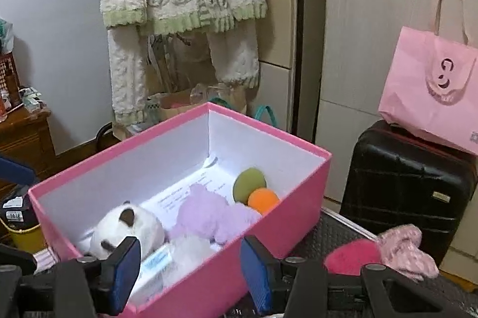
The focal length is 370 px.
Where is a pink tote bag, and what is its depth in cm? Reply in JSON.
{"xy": [441, 91], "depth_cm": 74.6}
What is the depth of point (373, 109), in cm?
101.6
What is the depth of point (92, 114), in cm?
173.4
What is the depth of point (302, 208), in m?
0.393
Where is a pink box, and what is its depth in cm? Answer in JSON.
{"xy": [138, 169], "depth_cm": 47.8}
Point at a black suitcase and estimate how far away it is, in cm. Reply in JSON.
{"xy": [400, 177], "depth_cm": 82.3}
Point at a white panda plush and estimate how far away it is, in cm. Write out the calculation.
Location: (126, 220)
Endpoints: (94, 230), (165, 231)
Apparent span = √((165 - 94)² + (231 - 230)²) = 71 px
Physical span ≈ 7.9 cm
Distance = focal length × physical span / apparent span = 370 × 7.9 / 71 = 41.2 cm
